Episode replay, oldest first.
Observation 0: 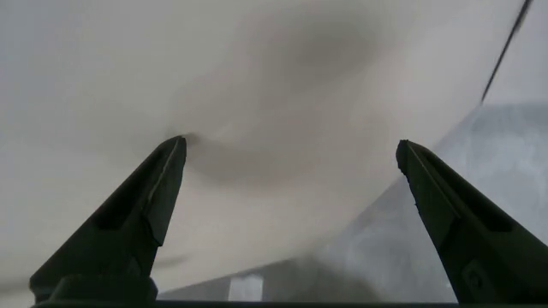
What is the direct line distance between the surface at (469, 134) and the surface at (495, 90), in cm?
13.9
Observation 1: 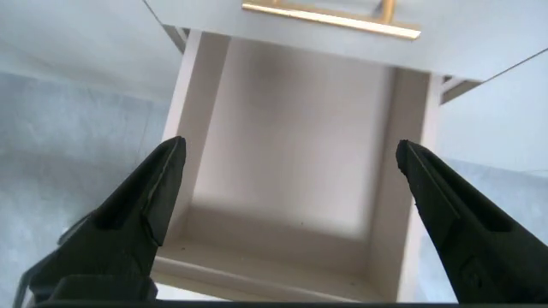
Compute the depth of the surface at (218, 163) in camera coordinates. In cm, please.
51.2
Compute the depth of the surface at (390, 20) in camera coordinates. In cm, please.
24.8
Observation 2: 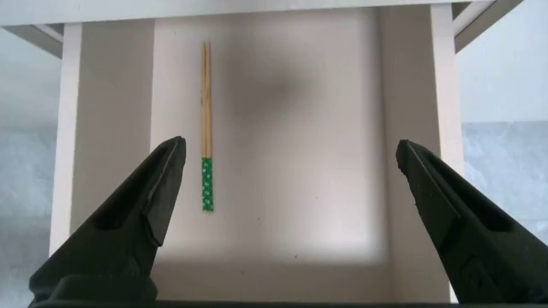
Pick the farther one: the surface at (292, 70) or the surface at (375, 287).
surface at (292, 70)
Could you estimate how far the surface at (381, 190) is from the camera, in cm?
37.4
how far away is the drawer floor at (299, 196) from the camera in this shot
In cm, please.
38.9
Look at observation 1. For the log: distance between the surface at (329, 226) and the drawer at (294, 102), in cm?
23.8
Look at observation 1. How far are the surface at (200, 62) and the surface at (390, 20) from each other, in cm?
26.9
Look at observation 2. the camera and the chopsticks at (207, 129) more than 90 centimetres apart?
No.
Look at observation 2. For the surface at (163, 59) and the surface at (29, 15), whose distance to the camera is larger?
surface at (163, 59)
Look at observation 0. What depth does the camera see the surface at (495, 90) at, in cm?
45.6
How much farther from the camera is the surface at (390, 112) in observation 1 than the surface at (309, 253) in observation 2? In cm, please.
10.7
